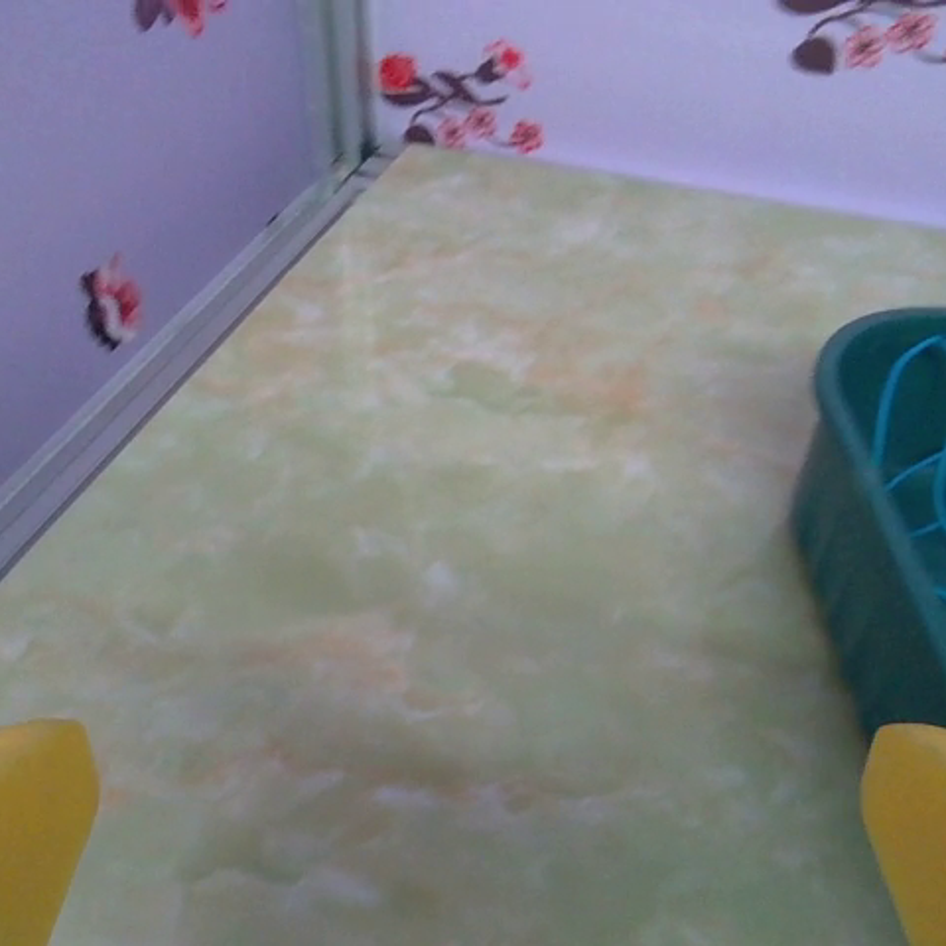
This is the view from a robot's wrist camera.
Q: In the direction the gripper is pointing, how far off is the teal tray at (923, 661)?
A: about 58 mm
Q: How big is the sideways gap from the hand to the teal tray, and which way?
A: 95 mm right
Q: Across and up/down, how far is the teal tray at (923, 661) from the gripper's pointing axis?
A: 95 mm right, 44 mm down
